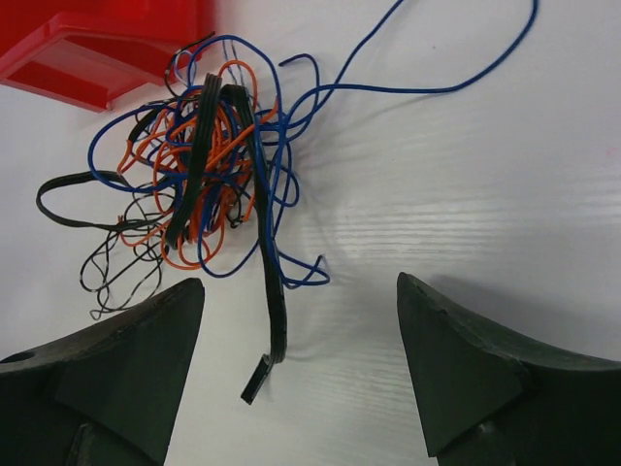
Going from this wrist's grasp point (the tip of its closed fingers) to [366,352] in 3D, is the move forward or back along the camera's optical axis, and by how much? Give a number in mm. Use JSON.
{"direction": "forward", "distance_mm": 26}

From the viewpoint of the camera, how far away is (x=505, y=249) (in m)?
0.143

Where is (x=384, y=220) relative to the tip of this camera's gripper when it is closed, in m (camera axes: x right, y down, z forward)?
(0.038, -0.026, 0.023)

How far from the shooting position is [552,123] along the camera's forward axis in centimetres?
13.6

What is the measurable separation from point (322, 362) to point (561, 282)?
0.358ft

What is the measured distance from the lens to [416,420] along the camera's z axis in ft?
0.525

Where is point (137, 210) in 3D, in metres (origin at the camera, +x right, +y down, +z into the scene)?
(-0.133, -0.019, 0.291)

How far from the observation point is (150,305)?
11.0 cm

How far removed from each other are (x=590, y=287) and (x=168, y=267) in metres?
0.237

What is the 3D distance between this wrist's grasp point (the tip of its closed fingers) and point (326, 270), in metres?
0.042

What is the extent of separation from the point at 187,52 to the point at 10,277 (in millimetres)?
382

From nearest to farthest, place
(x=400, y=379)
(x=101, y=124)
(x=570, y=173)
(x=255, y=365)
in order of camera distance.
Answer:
1. (x=570, y=173)
2. (x=400, y=379)
3. (x=255, y=365)
4. (x=101, y=124)

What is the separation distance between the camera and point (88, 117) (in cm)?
34.5

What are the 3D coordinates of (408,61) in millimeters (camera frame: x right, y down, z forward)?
(42, -77, 169)

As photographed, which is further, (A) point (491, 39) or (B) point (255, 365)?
(B) point (255, 365)

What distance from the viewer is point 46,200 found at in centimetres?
39.3

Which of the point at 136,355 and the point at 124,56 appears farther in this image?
the point at 124,56

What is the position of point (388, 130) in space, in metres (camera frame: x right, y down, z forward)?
(0.034, -0.047, 0.173)

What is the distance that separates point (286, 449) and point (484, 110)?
0.187 meters

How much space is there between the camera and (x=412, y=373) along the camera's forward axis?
0.416ft

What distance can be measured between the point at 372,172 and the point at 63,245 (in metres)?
0.329

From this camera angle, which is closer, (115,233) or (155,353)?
(155,353)

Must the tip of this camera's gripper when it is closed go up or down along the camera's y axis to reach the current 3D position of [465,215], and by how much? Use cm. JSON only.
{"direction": "up", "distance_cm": 2.7}

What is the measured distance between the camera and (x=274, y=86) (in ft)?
0.704

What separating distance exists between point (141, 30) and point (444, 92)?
0.545ft

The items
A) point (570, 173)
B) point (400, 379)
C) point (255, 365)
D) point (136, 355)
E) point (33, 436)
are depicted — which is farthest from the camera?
point (255, 365)

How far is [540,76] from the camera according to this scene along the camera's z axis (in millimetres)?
138
